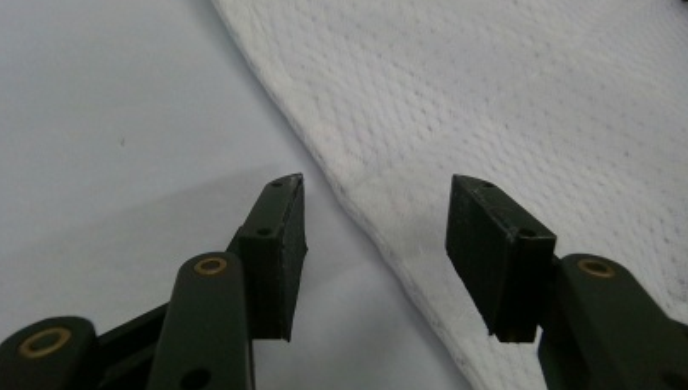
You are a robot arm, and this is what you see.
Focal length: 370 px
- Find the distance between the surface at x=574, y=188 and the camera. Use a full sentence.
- The camera sees the surface at x=574, y=188 at a depth of 17.0 cm.
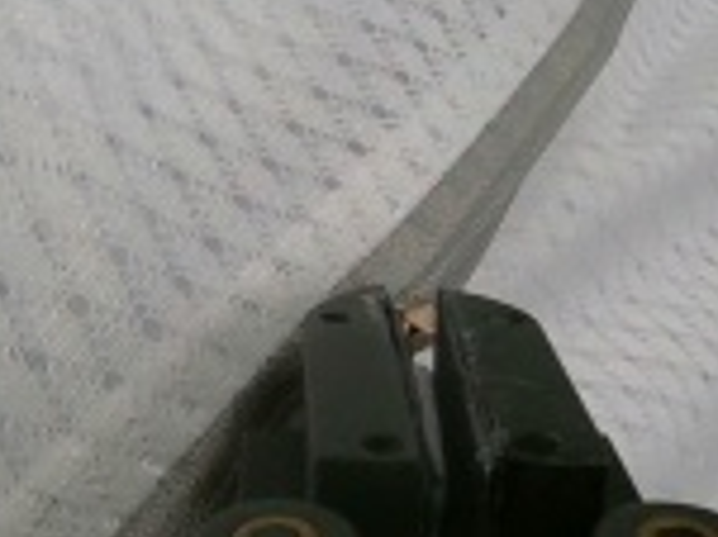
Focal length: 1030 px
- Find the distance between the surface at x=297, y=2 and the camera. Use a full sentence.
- The camera sees the surface at x=297, y=2 at a depth of 16.2 cm.
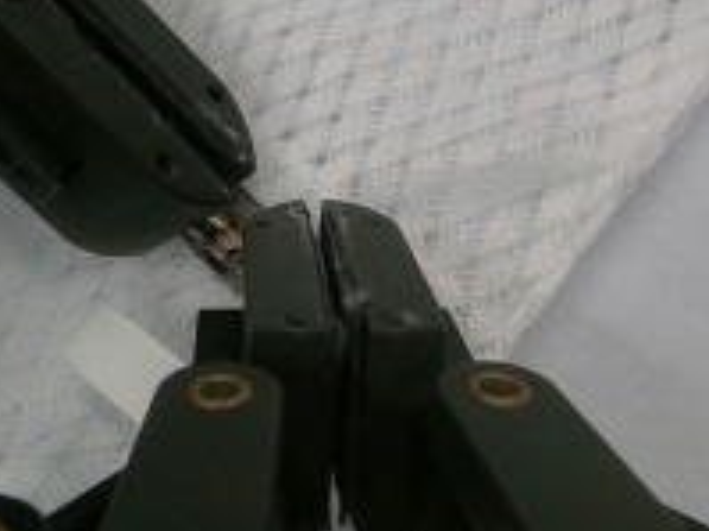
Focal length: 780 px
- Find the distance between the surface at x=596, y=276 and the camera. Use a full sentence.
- The camera sees the surface at x=596, y=276 at a depth of 11.4 cm.
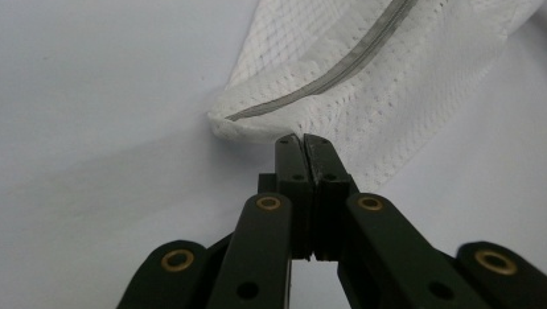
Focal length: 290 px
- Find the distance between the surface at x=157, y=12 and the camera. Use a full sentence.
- The camera sees the surface at x=157, y=12 at a depth of 16.1 cm.
